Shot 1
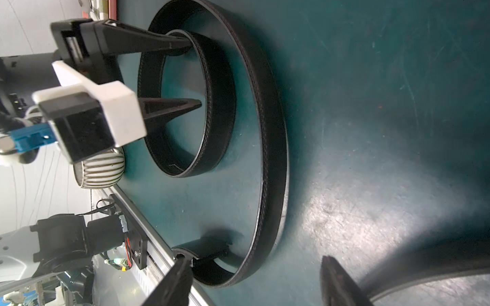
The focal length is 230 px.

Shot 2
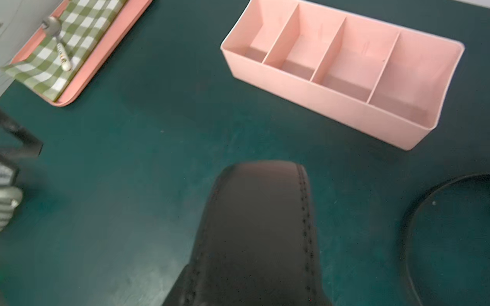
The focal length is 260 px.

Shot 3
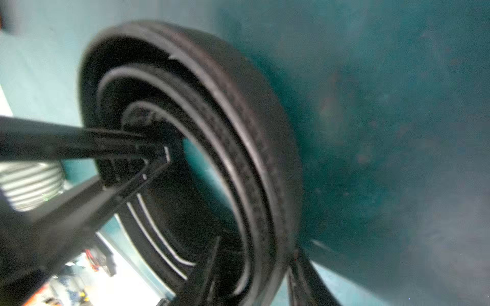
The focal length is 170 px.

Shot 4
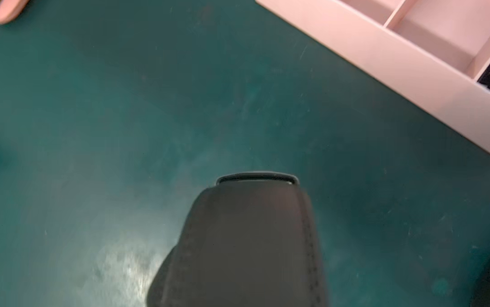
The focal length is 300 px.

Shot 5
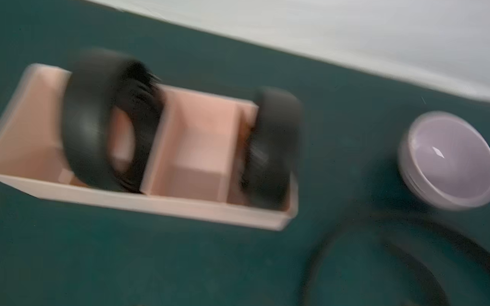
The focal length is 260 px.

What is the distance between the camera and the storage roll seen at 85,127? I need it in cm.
21.0
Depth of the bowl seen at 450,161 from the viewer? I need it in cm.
35.1
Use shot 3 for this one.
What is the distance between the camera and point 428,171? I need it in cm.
6.2
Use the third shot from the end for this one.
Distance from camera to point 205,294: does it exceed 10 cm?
No.
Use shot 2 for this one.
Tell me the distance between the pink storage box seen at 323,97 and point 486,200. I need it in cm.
21.9
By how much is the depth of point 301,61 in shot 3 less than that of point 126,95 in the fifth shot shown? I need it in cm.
17.2
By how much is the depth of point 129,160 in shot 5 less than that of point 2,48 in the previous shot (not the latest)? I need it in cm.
12.1
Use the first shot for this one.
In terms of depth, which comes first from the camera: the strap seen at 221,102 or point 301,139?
point 301,139
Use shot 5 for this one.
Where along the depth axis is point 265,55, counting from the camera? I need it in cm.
45.7
